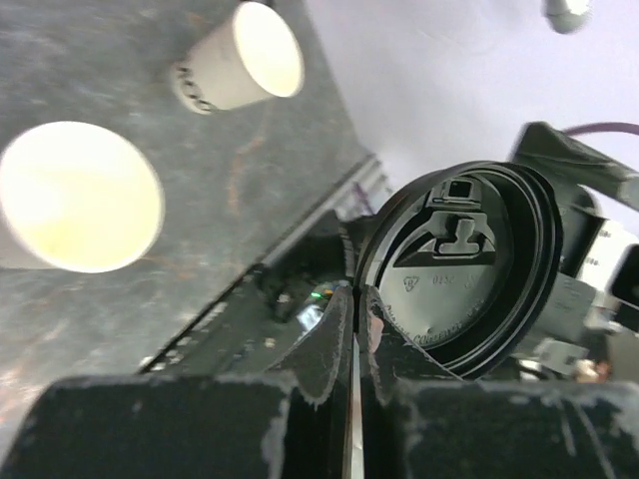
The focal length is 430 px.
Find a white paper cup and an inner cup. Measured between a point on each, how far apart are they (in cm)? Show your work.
White paper cup: pixel (239, 69), depth ≈ 38.9 cm
Inner cup: pixel (266, 42), depth ≈ 40.8 cm
Difference in the image plane ≈ 3.9 cm
Depth difference = 40.8 - 38.9 = 1.9 cm
Total distance = √(difference in the image plane² + depth difference²) = √(3.9² + 1.9²) = 4.3 cm
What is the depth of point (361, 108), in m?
0.769
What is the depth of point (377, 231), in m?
0.146
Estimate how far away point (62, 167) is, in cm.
27.3
